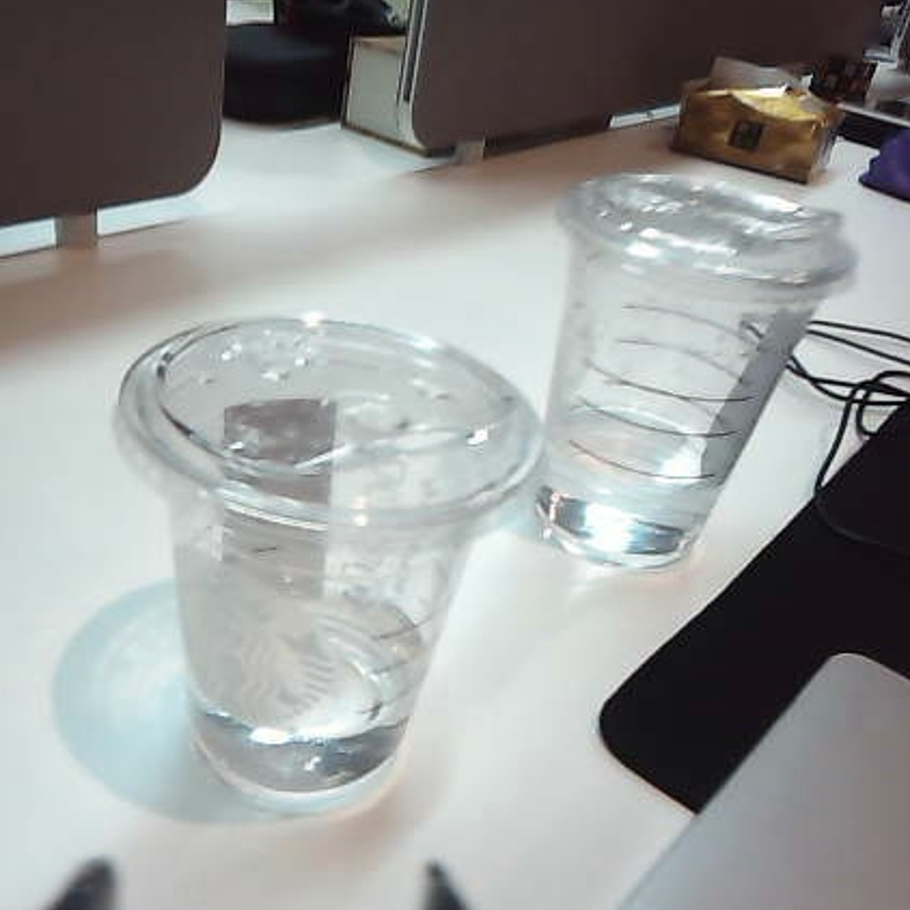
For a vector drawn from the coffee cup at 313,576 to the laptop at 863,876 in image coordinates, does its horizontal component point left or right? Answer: Right.
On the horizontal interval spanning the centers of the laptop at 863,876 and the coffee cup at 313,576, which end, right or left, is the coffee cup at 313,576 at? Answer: Left.
